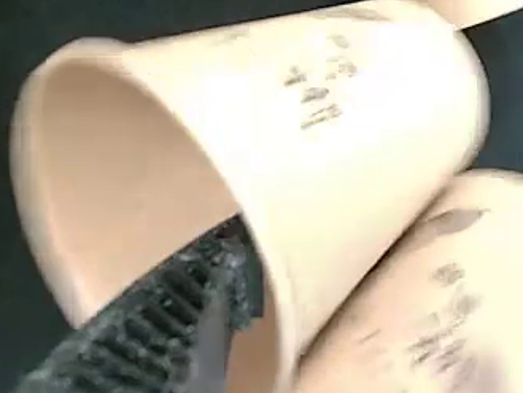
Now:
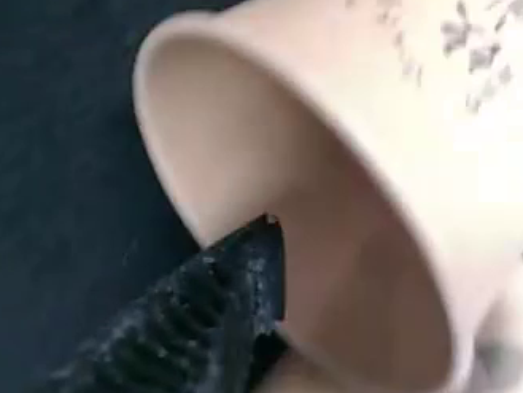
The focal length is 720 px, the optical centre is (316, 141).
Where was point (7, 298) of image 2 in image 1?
out of view
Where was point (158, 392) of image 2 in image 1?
on the gripper
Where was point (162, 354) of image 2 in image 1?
on the gripper
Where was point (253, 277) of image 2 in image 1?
on the gripper
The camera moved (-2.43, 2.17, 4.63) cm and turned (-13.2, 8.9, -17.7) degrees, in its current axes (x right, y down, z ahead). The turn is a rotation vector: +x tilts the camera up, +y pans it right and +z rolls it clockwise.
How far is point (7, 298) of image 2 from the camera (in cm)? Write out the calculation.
In image 1: out of view, so can't triangulate
Depth by eye ≈ 13.5 cm
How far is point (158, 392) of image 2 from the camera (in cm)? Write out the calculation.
In image 1: it moves with the camera, so can't triangulate
Depth by eye ≈ 9.1 cm
